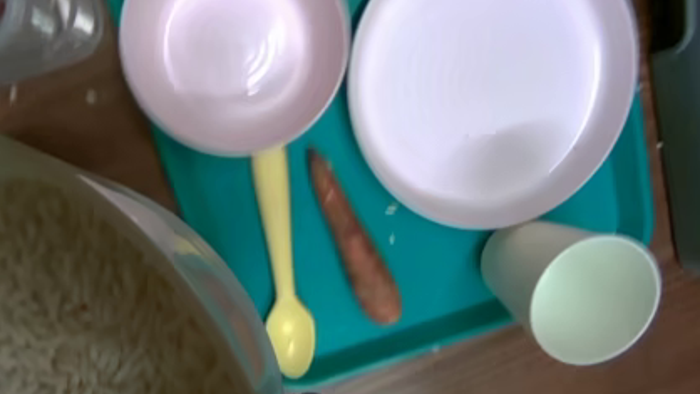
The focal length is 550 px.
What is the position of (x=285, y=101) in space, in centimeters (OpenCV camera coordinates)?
(-3.9, -5.7, 32.5)

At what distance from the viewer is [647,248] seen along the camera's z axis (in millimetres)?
425

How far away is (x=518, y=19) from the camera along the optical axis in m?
0.363

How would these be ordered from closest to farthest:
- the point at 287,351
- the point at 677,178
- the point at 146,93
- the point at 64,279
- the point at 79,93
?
the point at 64,279, the point at 146,93, the point at 79,93, the point at 287,351, the point at 677,178

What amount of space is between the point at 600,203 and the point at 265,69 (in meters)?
0.255

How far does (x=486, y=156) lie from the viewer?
0.377 meters

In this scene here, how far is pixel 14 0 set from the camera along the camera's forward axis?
0.952 ft

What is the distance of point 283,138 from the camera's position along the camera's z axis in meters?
0.304

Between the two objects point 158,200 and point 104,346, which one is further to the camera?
point 158,200

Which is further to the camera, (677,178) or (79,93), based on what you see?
(677,178)

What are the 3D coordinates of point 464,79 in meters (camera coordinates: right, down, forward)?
(0.072, -0.075, 0.363)

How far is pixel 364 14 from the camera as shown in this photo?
1.065ft

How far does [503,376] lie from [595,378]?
7.6 centimetres

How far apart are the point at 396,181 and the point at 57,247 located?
0.863 ft

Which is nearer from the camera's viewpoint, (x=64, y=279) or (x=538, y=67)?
(x=64, y=279)

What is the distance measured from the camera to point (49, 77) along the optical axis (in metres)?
0.310

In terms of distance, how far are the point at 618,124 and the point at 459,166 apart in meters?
0.104

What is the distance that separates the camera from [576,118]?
385 mm

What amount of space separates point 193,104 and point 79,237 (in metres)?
0.214

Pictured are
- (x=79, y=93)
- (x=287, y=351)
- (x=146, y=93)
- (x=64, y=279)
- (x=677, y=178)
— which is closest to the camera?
(x=64, y=279)

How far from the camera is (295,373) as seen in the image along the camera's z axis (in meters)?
0.365

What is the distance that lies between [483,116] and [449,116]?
23mm

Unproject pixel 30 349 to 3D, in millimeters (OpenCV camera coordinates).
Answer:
(-68, 32, 107)
